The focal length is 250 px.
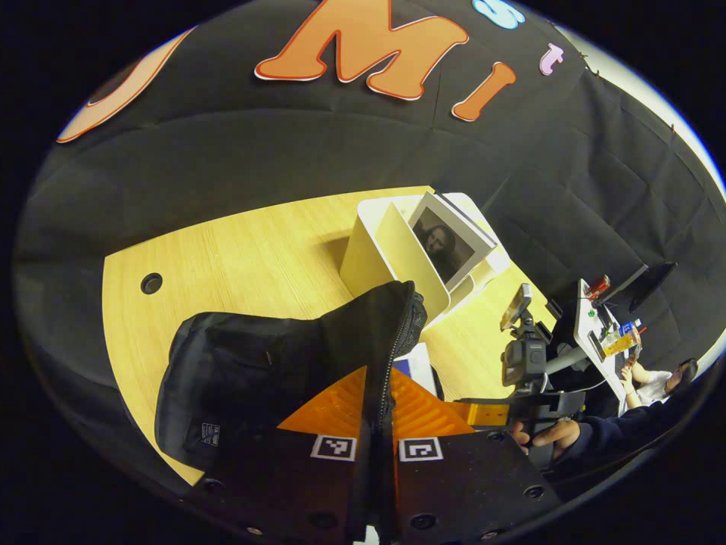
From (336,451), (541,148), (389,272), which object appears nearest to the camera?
(336,451)

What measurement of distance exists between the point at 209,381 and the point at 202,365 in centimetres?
3.2

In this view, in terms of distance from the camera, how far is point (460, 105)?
49.9cm

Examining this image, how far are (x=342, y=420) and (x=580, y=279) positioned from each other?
1.442 metres

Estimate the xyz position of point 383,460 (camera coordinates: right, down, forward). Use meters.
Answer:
(0.006, 0.072, 0.058)

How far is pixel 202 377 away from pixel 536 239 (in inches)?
57.38

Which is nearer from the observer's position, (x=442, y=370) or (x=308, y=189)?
(x=442, y=370)

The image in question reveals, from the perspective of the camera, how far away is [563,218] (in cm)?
88.7

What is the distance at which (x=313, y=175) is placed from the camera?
58.1 centimetres

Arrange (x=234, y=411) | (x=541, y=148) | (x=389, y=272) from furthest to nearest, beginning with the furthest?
(x=541, y=148) → (x=389, y=272) → (x=234, y=411)

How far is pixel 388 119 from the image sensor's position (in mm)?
485

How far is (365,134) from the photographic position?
1.675ft

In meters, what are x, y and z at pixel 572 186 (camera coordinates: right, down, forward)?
(1.016, -0.497, 0.783)

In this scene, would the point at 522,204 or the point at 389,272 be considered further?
the point at 522,204

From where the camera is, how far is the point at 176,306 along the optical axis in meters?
0.374

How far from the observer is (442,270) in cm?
45.5

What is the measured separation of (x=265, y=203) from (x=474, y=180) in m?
0.968

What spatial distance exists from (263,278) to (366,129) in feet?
1.510

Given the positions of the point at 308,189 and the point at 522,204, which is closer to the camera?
the point at 308,189

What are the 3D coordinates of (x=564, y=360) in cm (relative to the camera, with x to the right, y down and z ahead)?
(110.7, 54.7, 90.4)

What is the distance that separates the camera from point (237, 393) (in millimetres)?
280

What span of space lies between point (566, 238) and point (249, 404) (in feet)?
4.705

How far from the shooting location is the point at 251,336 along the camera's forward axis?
0.347 m
